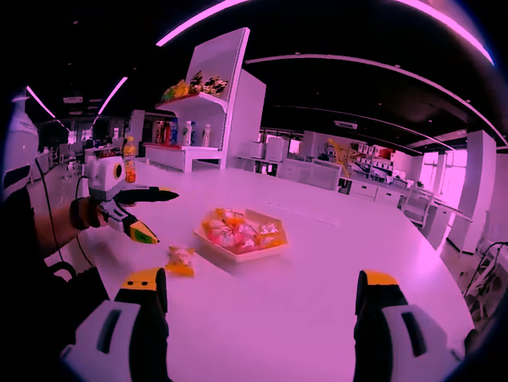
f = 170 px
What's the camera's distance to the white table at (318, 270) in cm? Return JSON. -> {"result_cm": 29.2}
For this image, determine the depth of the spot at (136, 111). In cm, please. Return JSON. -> {"result_cm": 498.1}
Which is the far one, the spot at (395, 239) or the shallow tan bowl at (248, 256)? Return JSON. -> {"result": "spot at (395, 239)"}
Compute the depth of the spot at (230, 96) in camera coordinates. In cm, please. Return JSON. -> {"result_cm": 114.1}
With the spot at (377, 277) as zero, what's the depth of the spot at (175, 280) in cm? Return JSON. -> {"result_cm": 14.1}
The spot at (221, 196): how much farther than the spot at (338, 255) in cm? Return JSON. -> {"result_cm": 31.8}
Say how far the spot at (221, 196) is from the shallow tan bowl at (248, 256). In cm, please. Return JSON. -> {"result_cm": 41.9}
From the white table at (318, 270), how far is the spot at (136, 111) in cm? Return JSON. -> {"result_cm": 797.9}
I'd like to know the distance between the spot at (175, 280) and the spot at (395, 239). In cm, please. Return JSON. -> {"result_cm": 64.8}
